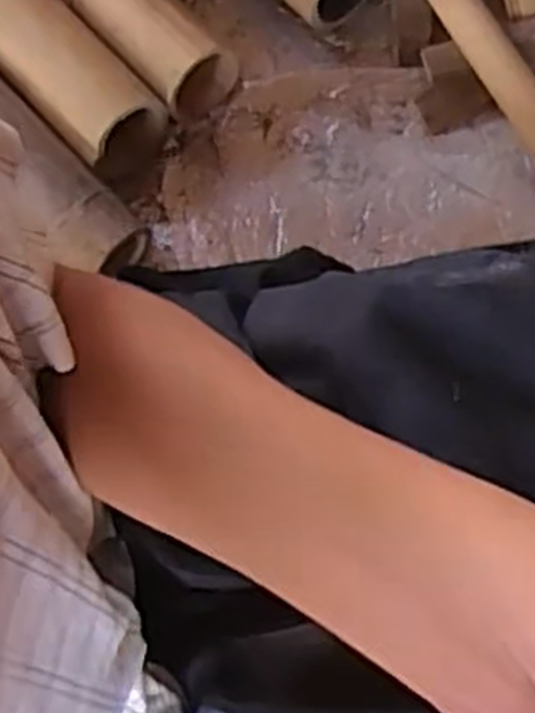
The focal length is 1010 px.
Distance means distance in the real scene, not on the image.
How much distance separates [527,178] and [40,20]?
439mm

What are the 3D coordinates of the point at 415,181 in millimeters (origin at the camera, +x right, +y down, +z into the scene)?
(126, -149, 846)

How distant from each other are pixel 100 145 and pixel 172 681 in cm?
43.2

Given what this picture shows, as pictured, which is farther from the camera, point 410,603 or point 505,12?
point 505,12

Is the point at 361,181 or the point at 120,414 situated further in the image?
the point at 361,181

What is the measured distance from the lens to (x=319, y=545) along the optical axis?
322mm

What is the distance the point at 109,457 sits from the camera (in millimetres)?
402

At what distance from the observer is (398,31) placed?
890 millimetres

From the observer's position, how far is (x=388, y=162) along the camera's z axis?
33.75 inches

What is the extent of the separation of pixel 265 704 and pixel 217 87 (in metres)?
0.53

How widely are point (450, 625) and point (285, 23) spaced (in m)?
0.74

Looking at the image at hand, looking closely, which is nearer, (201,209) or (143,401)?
(143,401)

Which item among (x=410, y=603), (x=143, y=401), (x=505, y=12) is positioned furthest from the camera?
(x=505, y=12)

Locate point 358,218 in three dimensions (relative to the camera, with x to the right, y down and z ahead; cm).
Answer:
(7.7, -11.7, 84.5)

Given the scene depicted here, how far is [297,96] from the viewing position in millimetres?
885

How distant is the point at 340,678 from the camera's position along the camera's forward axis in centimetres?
52.0

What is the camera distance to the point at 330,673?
520 mm

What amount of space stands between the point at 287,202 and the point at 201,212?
0.250ft

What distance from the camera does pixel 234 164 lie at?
88.1 cm

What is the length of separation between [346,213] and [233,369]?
0.49m

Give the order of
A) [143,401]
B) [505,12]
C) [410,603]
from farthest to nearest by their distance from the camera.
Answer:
[505,12], [143,401], [410,603]

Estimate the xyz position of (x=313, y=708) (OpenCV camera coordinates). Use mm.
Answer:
(22, 165, 508)

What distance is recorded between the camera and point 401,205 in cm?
83.5
